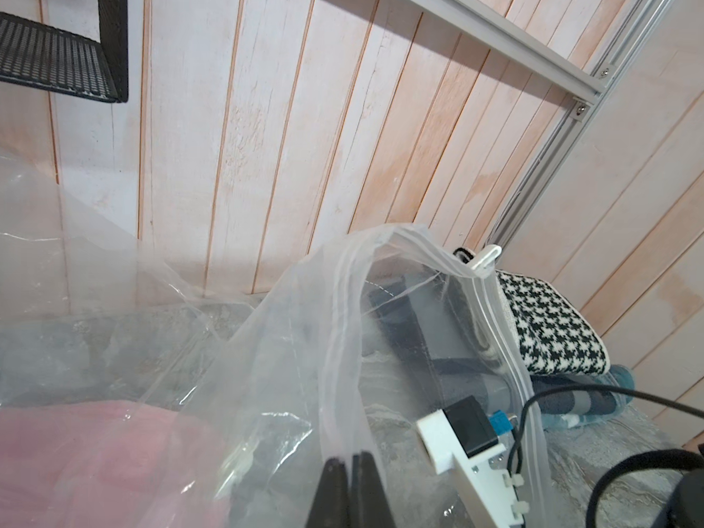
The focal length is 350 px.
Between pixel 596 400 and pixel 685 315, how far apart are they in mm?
250

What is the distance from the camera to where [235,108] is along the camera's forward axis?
1.176ft

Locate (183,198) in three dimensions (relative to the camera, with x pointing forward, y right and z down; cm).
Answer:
(37.7, -18.0, -6.6)

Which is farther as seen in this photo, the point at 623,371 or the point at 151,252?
the point at 623,371

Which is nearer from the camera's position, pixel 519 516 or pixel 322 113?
pixel 519 516

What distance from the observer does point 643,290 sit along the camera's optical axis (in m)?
0.596

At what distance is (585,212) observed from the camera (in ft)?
2.150

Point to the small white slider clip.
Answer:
[486,260]

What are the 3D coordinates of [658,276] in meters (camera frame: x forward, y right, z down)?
(0.580, 0.501, 0.018)

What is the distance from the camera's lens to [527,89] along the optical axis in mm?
570

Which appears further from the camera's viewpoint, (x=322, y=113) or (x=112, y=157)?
(x=322, y=113)

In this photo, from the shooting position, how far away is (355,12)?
36.9cm

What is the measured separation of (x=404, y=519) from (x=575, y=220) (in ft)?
1.994

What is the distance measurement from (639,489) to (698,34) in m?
0.613

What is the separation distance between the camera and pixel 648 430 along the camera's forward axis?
541mm

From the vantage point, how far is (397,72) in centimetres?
43.4

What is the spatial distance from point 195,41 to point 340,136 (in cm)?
18.1

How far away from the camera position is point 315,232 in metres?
0.499
